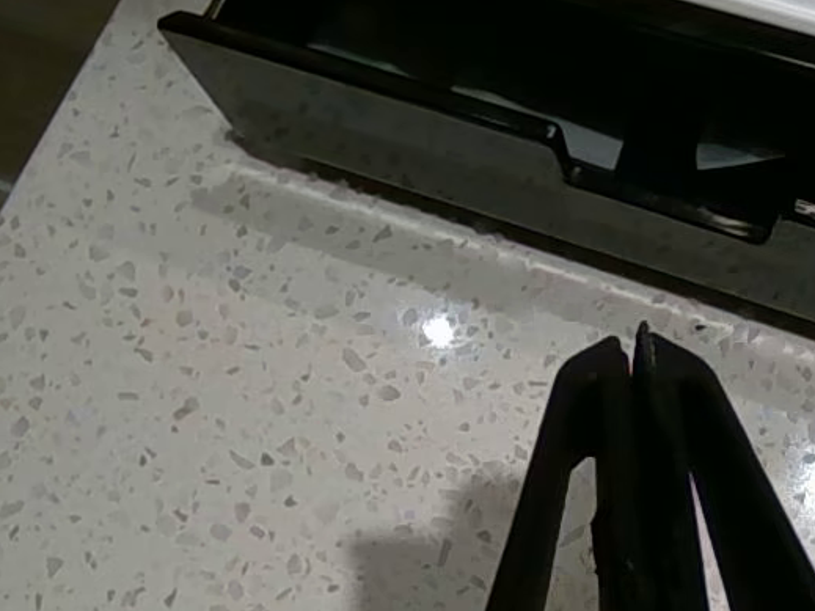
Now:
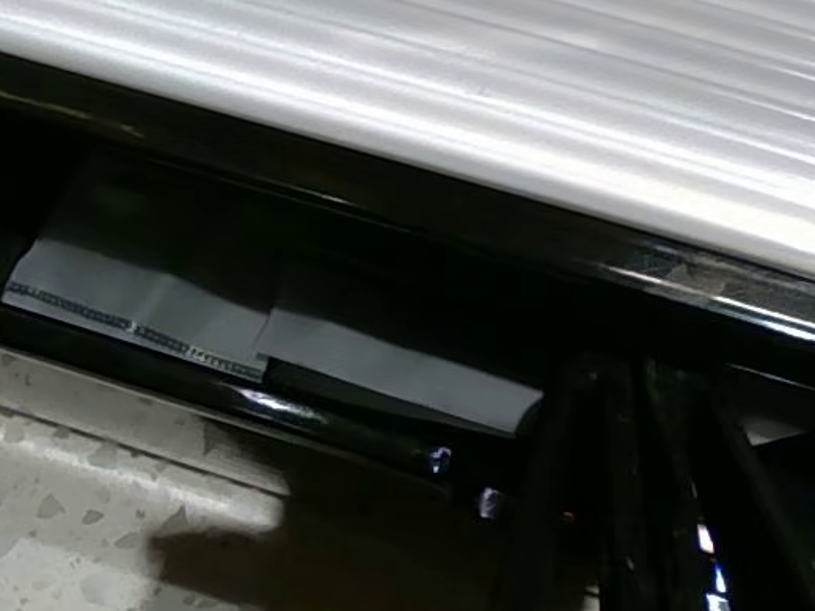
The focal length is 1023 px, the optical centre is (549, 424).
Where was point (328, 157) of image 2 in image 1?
out of view
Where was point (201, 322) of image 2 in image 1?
hidden
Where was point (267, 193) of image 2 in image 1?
out of view
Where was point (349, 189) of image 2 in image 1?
out of view
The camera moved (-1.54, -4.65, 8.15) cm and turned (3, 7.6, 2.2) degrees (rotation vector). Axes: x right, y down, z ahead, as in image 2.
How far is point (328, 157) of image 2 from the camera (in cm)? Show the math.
In image 1: out of view, so can't triangulate
Estimated depth ≈ 10.5 cm
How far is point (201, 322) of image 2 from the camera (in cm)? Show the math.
In image 1: hidden, so can't triangulate
Estimated depth ≈ 14.3 cm
